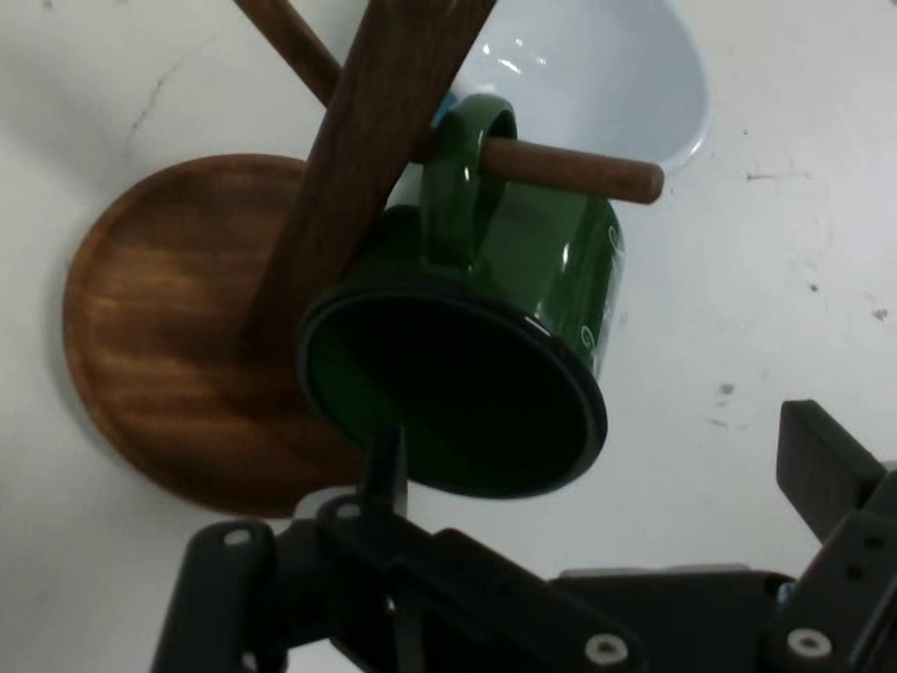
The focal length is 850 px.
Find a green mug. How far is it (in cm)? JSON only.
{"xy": [440, 372], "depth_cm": 29.5}
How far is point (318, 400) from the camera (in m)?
0.27
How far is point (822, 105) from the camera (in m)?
0.56
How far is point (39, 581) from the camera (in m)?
0.27
